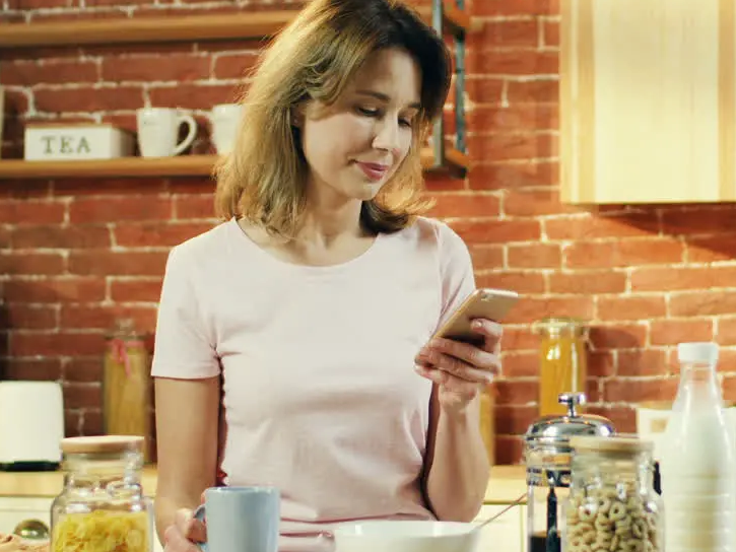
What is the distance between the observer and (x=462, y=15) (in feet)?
12.5

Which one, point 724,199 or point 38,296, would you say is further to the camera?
point 38,296

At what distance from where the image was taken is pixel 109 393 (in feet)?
13.1

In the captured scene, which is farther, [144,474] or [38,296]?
[38,296]

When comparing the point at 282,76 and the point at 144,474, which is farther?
the point at 144,474

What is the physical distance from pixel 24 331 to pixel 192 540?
8.17 feet

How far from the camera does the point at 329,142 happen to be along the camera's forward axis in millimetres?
2142

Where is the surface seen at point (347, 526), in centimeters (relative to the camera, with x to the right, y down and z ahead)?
(-2, 28, 174)

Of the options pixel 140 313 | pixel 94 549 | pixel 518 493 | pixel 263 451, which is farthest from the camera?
pixel 140 313

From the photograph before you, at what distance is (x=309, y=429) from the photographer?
2.12 meters

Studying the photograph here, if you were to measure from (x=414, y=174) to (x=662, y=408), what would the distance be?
157 centimetres

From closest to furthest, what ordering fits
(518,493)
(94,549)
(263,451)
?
1. (94,549)
2. (263,451)
3. (518,493)

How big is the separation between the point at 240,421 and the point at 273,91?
18.3 inches

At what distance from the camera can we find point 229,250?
222cm

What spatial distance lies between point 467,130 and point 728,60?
0.74m

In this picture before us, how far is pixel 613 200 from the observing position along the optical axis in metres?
3.56

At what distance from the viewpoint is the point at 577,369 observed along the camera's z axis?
12.4 feet

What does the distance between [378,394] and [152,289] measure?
2093 millimetres

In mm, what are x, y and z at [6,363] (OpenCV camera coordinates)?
(-971, 237, 4198)

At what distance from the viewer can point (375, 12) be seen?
2146 millimetres

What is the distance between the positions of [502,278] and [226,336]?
6.03 ft

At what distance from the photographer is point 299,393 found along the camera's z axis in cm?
213

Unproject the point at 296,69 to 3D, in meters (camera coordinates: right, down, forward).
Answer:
(-0.10, -0.28, 2.14)
